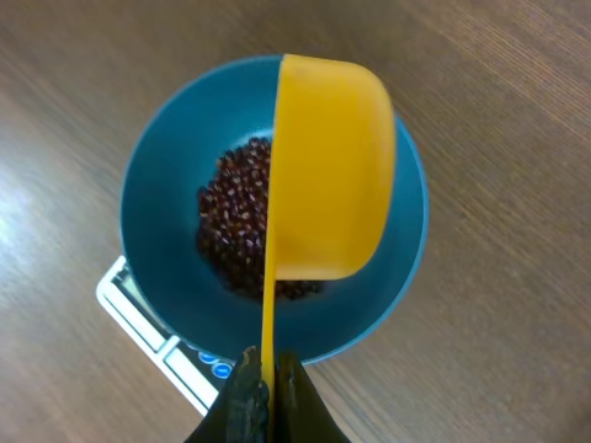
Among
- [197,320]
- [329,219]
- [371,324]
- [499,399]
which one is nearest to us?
[329,219]

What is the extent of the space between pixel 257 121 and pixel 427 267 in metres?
0.163

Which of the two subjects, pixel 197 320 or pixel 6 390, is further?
pixel 6 390

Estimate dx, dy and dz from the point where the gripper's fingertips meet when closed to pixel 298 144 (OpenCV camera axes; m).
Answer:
(0.006, -0.054, 0.005)

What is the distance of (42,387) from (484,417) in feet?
1.151

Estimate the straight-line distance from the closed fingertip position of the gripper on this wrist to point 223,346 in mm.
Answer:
131

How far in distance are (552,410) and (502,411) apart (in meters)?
0.032

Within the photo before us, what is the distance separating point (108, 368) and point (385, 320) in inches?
8.96

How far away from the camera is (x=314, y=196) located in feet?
0.331

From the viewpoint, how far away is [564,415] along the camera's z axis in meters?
0.282

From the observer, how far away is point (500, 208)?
29.9cm

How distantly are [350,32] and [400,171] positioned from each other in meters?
0.164

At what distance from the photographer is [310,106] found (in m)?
0.102

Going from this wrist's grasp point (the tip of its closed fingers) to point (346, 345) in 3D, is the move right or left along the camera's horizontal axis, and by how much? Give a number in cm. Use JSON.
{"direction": "right", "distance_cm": 3.1}

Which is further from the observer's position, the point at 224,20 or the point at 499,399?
the point at 224,20

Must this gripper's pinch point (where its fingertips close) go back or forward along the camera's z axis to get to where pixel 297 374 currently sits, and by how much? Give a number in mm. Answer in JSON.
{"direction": "back", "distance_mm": 18}

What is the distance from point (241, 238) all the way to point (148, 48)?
7.97 inches

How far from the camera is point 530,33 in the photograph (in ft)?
1.013

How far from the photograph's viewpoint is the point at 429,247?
0.302 m

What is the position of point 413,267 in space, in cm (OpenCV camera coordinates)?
(5.8, 2.3, 20.3)

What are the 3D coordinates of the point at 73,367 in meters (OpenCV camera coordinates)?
(-0.188, 0.123, 0.325)

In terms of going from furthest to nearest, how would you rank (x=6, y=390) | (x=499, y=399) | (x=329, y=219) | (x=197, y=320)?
(x=6, y=390) → (x=499, y=399) → (x=197, y=320) → (x=329, y=219)

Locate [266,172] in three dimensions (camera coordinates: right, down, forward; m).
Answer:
(-0.020, -0.034, 0.276)

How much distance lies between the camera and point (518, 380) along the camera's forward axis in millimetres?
287

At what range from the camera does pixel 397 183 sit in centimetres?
22.5

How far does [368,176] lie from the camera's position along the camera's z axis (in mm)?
105

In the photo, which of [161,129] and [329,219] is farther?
[161,129]
